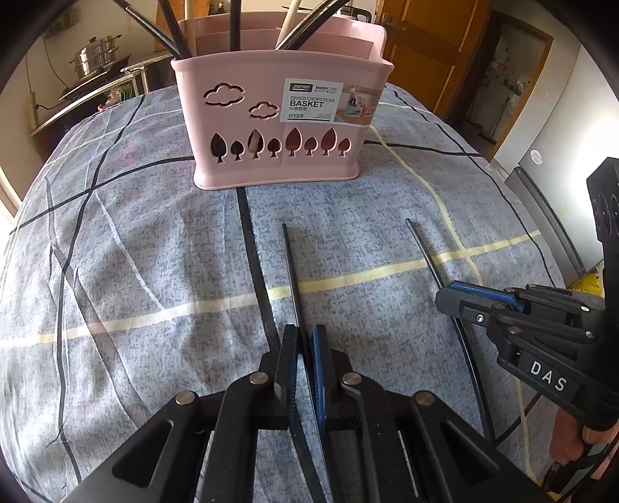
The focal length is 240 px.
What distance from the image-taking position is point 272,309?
0.436 feet

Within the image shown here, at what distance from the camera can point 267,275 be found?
14.3 cm

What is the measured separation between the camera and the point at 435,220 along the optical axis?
185mm

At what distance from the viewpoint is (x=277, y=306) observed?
0.440 feet

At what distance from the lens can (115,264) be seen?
0.128 metres

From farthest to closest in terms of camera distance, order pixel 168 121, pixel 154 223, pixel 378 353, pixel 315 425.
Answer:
pixel 168 121 → pixel 154 223 → pixel 378 353 → pixel 315 425

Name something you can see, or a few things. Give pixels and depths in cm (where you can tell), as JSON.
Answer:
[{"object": "grey-blue checked cloth", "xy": [135, 252], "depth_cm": 13.5}, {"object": "black chopstick", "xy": [290, 267], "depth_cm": 14.7}, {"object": "steel pot", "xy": [95, 58]}, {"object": "brown wooden door", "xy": [430, 50]}]

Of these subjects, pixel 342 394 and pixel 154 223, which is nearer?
pixel 342 394

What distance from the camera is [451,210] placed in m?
0.196

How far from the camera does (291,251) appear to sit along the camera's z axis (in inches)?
5.99

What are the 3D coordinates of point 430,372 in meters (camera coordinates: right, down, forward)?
(0.077, 0.063, 0.124)

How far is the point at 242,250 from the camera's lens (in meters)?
0.149

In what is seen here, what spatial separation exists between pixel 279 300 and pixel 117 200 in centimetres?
17.5

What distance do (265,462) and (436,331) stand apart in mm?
130

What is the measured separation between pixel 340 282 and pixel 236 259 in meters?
0.067

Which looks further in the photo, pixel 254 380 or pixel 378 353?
pixel 378 353

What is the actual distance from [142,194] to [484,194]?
37.1 centimetres

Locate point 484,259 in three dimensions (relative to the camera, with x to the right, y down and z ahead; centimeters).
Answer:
(16.3, -1.0, 17.4)
